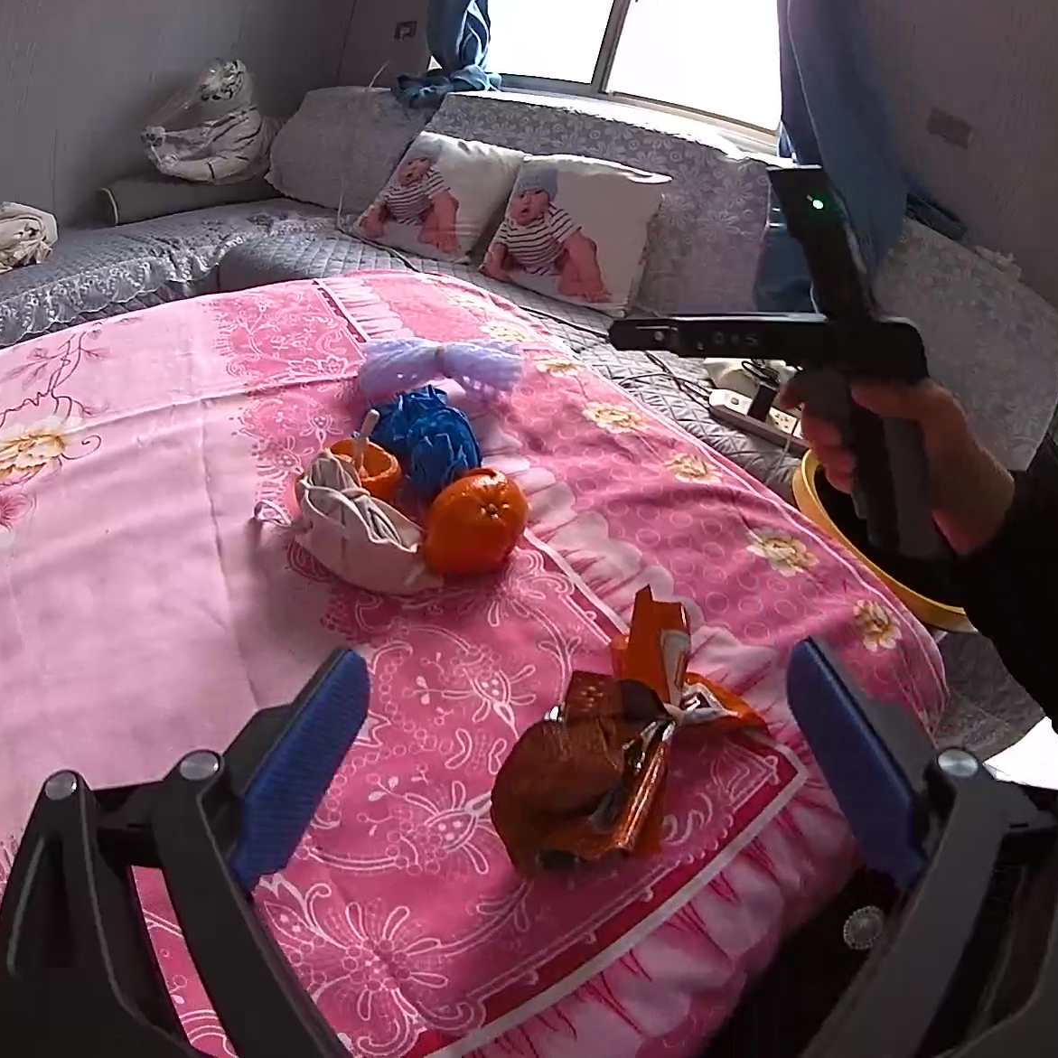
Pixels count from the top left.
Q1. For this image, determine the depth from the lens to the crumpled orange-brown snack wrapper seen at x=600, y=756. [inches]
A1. It's about 6.4 inches away.

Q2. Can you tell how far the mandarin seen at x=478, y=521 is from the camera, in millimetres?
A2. The depth is 271 millimetres.

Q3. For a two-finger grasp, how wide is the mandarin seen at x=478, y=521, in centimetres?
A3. 4.7 centimetres wide.

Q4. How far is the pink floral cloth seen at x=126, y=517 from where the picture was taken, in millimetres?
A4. Its depth is about 241 millimetres.

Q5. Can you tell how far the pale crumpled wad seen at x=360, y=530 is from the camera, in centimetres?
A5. It's about 23.9 centimetres away.

